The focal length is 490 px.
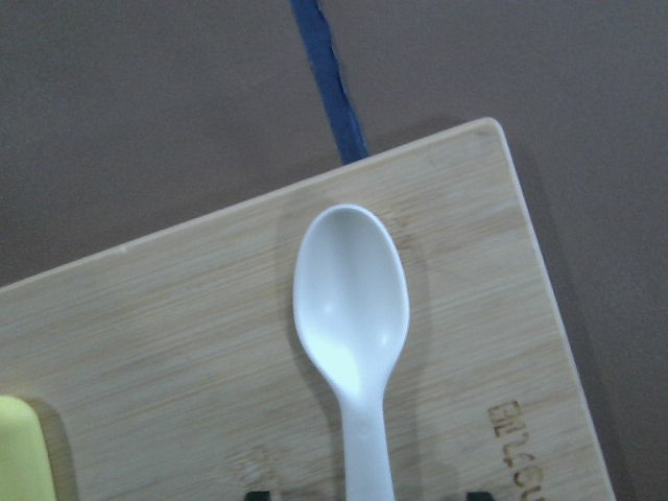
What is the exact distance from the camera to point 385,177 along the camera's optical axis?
0.151m

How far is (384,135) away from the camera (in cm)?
16.3

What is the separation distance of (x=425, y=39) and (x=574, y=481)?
155mm

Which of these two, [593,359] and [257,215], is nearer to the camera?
[257,215]

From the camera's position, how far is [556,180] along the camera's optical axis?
16.6cm

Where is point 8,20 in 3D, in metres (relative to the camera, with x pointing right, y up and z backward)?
(-0.107, 0.076, -0.157)

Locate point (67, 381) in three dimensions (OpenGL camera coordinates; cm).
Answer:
(-8.4, -4.0, -15.2)

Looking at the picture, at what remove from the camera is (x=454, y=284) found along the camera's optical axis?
0.154 meters

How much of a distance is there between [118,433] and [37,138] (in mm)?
100

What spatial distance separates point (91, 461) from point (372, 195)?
123 millimetres

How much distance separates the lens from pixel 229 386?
0.504ft

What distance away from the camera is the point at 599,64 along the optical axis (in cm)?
16.3

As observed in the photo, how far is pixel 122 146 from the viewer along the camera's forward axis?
16.2cm

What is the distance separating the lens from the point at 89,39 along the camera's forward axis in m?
0.159

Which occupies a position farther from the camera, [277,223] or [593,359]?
[593,359]

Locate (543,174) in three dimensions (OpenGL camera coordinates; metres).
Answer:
(0.071, 0.027, -0.166)

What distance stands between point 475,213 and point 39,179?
14.4 centimetres

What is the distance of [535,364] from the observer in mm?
157

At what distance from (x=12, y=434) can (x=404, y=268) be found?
12.8cm

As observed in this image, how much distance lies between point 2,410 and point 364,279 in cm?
11.5
